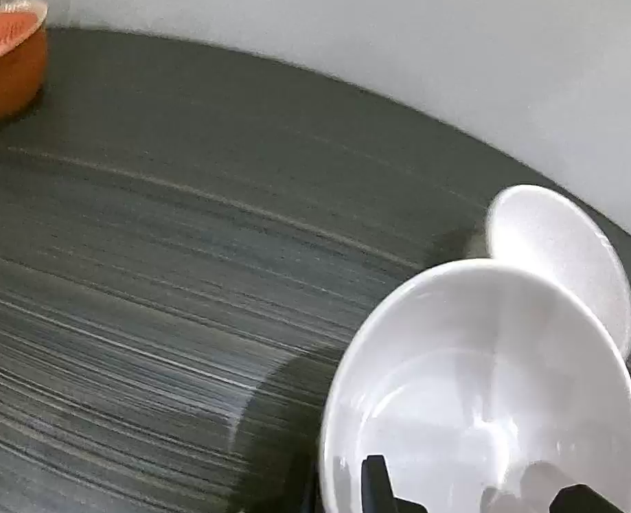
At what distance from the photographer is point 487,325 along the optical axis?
0.417ft

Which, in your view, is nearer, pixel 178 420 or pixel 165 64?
pixel 178 420

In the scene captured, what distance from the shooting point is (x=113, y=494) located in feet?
0.477

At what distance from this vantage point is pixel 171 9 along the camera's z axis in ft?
0.904

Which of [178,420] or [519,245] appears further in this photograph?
[519,245]

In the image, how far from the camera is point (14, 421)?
14.9 centimetres

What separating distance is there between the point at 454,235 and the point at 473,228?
0.018 metres

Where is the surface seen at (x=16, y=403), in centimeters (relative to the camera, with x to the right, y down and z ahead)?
(-14.2, 5.9, 15.3)

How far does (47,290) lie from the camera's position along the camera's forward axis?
18.3 centimetres

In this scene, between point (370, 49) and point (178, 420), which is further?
point (370, 49)

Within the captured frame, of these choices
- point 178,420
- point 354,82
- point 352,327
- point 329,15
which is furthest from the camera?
point 354,82

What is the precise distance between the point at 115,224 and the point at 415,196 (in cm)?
17.7

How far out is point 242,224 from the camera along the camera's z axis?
0.731 feet

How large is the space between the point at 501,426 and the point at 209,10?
12.63 inches

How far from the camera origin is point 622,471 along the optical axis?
0.096 metres

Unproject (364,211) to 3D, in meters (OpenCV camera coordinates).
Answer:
(0.028, -0.027, 0.245)

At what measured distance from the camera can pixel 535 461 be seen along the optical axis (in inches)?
4.90

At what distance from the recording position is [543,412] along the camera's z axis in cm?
12.7

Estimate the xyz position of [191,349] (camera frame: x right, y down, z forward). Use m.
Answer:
(-0.057, 0.041, 0.185)

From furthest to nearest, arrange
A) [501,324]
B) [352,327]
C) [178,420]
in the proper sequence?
[352,327]
[178,420]
[501,324]

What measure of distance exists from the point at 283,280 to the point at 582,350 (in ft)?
0.466

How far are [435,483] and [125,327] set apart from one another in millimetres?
151
